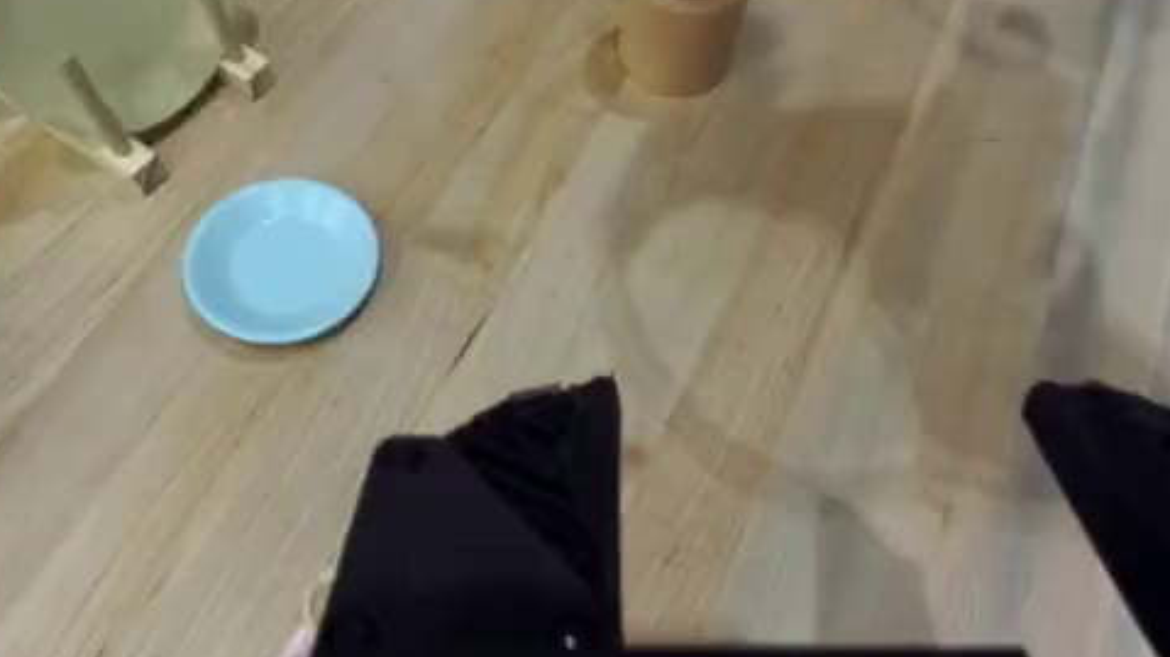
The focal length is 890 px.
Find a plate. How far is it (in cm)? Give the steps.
Location: (279, 267)
Edges: (184, 261), (379, 261)
Apparent span = 379 − 184 = 195 px
Actual span ≈ 7.8 cm
Distance = focal length × actual span / apparent span = 890 × 7.8 / 195 = 35.6 cm
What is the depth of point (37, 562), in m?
0.32
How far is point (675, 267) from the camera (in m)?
0.40
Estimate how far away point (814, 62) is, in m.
0.46
